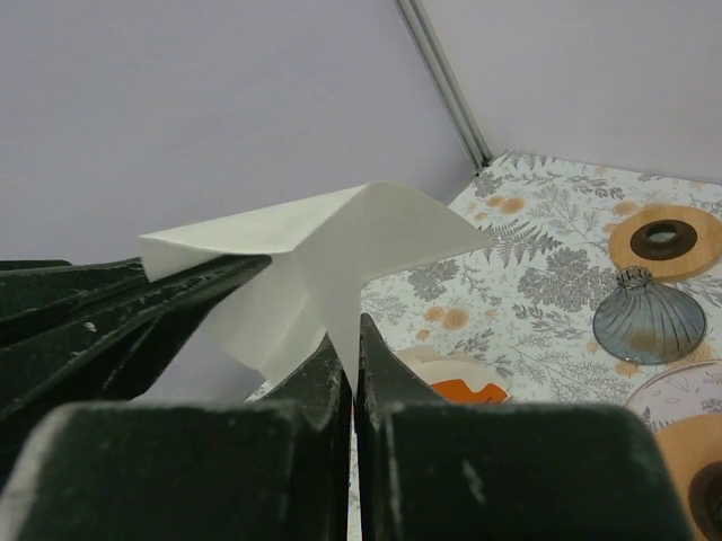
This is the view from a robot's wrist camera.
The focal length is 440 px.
From where the picture was taken, the point at column 223, row 267 is about 13.1 cm away.
From where the picture was taken, the point at column 186, row 299 is about 12.9 cm away.
From where the picture was taken, the point at column 77, row 505 is about 2.9 cm away.
From where the picture was taken, the point at column 339, row 157 is about 78.4 cm away.
From where the picture was taken, the point at column 38, row 149 is about 57.3 cm away.
From where the picture was taken, the point at column 334, row 78 is about 73.2 cm away.
The point at column 542, row 140 lies at roughly 76.9 cm from the camera.
